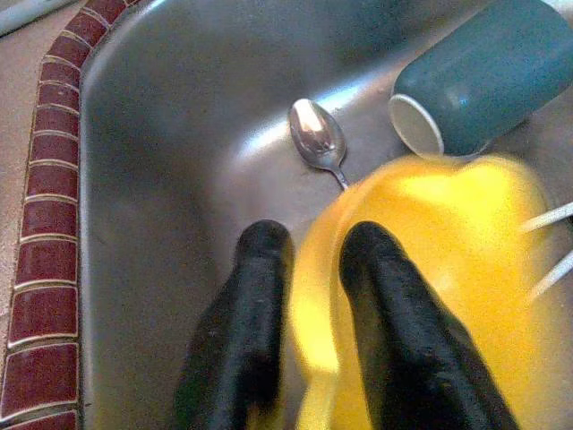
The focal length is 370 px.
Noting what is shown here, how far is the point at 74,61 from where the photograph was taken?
0.192 meters

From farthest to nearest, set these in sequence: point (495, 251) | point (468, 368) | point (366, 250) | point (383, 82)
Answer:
point (383, 82), point (495, 251), point (366, 250), point (468, 368)

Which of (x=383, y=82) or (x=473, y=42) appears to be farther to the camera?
(x=383, y=82)

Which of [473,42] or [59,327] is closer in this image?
[59,327]

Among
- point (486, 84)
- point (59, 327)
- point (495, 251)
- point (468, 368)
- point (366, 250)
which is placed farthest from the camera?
point (486, 84)

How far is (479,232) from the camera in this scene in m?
0.148

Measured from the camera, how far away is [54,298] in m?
0.118

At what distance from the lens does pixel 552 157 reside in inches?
9.82

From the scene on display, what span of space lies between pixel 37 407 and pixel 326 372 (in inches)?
3.17

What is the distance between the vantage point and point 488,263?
0.485 ft

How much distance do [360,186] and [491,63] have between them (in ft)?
0.495

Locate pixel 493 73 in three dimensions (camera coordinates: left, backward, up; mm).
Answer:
(-118, -208, 81)

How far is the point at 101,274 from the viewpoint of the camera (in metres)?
0.133

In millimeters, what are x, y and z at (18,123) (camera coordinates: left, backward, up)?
(128, -171, 43)

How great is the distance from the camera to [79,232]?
138mm

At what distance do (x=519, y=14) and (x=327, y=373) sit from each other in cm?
23.7

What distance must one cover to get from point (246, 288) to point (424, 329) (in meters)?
0.032

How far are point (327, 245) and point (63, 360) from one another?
0.086 m

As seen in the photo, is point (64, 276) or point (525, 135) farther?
point (525, 135)

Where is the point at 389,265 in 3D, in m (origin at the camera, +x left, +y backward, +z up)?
(-0.021, -0.077, -0.011)

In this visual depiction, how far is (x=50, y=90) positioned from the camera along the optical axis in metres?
0.179

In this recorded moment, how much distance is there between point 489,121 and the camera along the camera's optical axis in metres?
0.216

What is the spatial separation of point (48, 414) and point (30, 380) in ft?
0.038
